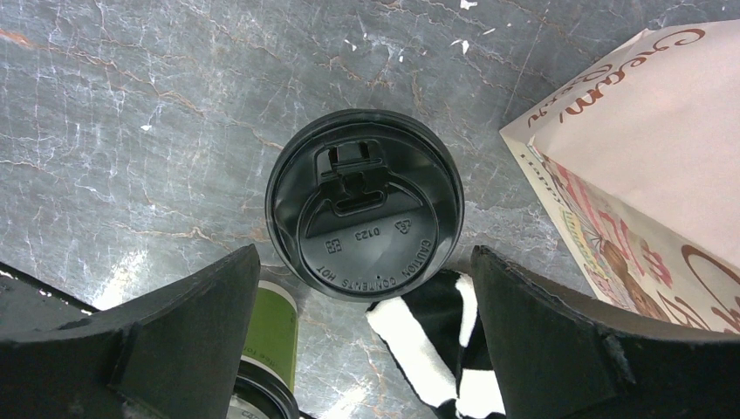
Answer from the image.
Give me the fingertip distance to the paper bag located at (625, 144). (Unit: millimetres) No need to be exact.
121 mm
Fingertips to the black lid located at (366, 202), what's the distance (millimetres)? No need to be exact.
20 mm
